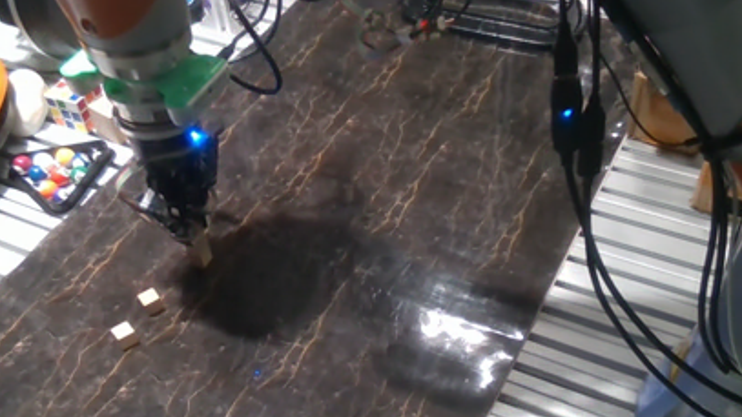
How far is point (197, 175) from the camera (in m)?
0.929
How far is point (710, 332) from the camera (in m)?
0.694
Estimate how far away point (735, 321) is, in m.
0.675
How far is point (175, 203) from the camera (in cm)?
92.6
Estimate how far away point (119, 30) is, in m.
0.719
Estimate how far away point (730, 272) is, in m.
0.690
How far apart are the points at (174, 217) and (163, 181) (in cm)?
6.3
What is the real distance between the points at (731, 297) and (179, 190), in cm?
56.3
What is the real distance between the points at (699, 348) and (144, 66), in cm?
54.6
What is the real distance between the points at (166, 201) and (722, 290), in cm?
58.0
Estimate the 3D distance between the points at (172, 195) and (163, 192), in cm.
1.8
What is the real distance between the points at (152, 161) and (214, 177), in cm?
11.7
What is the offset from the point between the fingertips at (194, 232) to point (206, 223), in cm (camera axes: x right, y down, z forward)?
1.5, -1.1, 0.2
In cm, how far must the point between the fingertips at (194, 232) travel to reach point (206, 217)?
2.4
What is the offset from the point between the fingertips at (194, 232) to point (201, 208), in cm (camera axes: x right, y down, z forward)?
1.2, -2.7, -1.5
